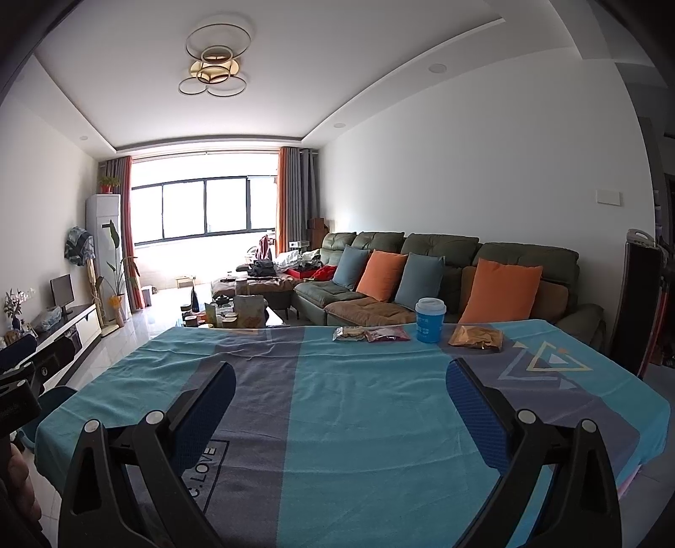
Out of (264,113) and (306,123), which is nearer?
(264,113)

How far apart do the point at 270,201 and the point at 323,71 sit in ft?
12.548

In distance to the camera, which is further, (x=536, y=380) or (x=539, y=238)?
(x=539, y=238)

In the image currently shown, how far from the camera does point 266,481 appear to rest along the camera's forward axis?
0.183 m

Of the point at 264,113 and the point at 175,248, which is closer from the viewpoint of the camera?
the point at 264,113

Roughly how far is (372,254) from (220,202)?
405.9cm

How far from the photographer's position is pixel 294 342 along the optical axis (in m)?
0.489

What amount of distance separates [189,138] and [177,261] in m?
2.630

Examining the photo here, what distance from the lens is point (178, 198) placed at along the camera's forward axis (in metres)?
4.288

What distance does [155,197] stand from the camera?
4.003 meters

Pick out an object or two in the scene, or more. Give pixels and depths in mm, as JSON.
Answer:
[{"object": "dark red wrapper", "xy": [386, 335], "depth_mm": 506}, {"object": "crumpled tan bag", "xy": [477, 338], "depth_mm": 446}, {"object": "pale snack wrapper", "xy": [349, 333], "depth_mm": 509}, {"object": "white lid", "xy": [431, 306], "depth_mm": 467}]

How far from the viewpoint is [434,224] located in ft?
6.805

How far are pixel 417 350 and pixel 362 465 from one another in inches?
11.00

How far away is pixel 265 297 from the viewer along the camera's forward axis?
258.9cm

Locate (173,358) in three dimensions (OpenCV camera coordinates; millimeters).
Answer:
(-306, 124, 394)

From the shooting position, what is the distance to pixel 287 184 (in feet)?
12.511

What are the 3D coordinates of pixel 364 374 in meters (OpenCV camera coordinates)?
(0.037, 0.125, 0.380)

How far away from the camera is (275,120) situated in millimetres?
2770
